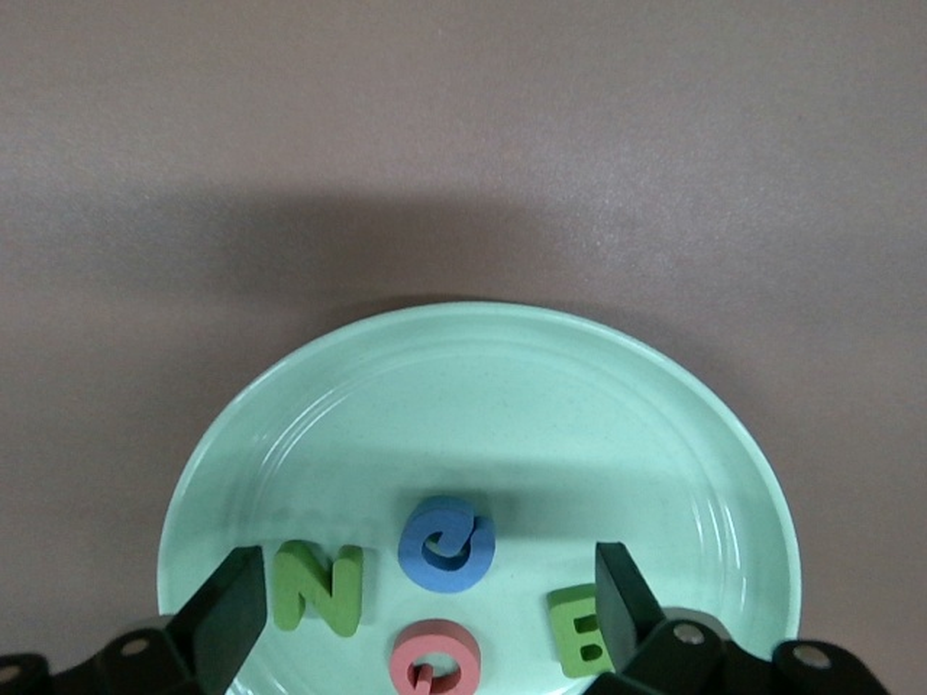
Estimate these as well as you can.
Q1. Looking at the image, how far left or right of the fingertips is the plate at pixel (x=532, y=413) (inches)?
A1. right: 1.3in

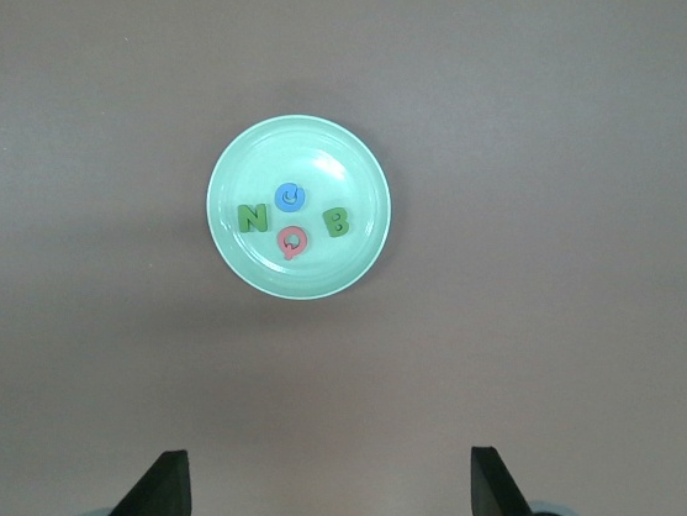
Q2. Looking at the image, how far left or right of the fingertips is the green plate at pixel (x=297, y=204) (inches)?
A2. left: 2.2in

